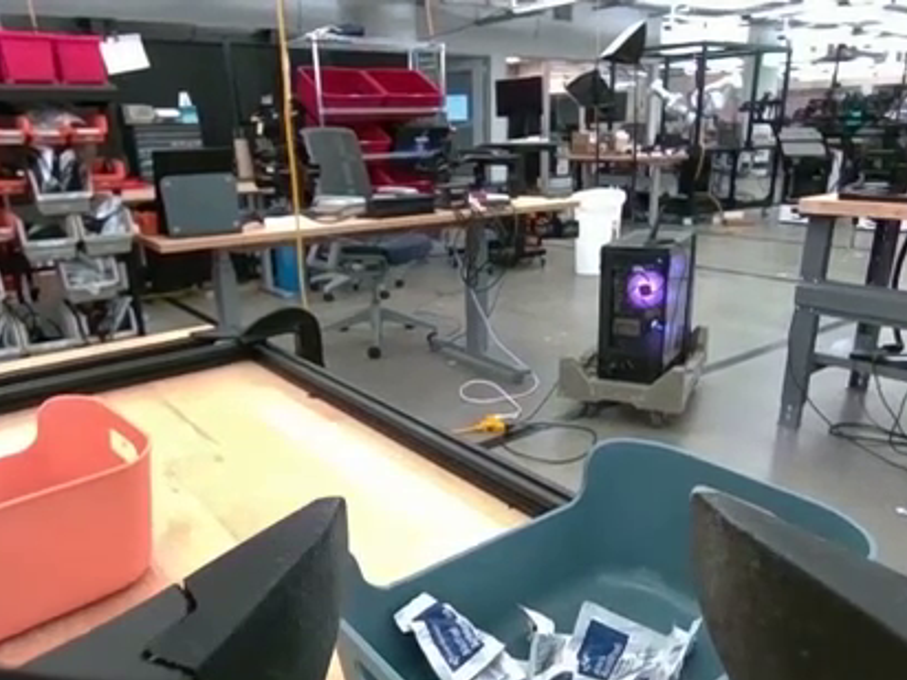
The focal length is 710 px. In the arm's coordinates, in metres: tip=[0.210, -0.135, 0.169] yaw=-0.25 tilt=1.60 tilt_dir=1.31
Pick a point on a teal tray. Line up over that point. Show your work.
Teal tray: at (619, 524)
Where the gripper would land: below the image
Gap right in the image: about 0.081 m
Gap up in the image: about 0.242 m
Image right, in the arm's axes = (cos(yaw), sin(yaw)) = (cos(-0.25), sin(-0.25)) = (0.969, -0.247)
Image up, in the arm's axes = (-sin(yaw), cos(yaw)) = (0.247, 0.969)
Move = gap right * image right + gap up * image up = 0.081 * (0.969, -0.247) + 0.242 * (0.247, 0.969) = (0.138, 0.214) m
Goal = tip + move = (0.210, -0.135) + (0.138, 0.214) = (0.348, 0.079) m
Distance to move = sqrt(0.138^2 + 0.214^2) = 0.255 m
Lined up already (within 0.02 m)? 0.255 >= 0.02, so no
